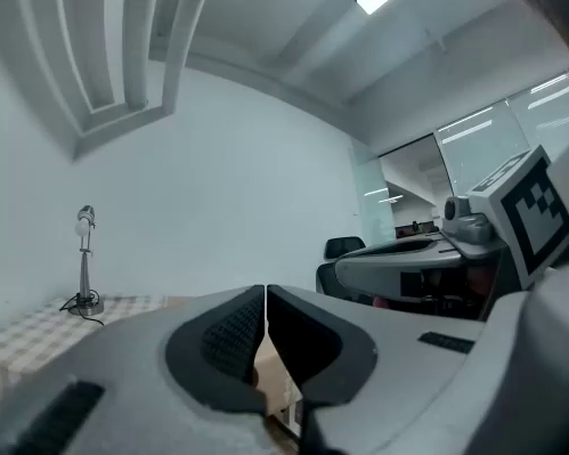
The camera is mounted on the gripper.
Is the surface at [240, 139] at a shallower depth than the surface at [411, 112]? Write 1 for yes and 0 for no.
1
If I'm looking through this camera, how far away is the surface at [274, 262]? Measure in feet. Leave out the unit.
3.8
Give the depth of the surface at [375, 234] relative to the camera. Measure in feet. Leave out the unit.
6.6
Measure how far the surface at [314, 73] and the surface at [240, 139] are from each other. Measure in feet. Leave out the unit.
6.5
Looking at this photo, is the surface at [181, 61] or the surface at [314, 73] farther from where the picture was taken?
surface at [314, 73]
